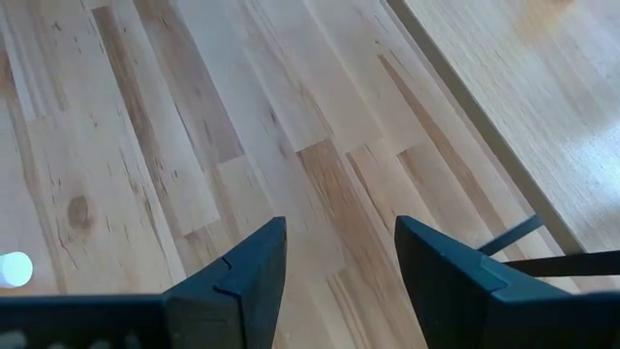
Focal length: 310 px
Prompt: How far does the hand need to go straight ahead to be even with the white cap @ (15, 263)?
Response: approx. 110 mm

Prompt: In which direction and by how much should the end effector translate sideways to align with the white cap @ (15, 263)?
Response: left: 251 mm

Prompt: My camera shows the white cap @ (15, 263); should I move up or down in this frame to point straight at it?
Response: down

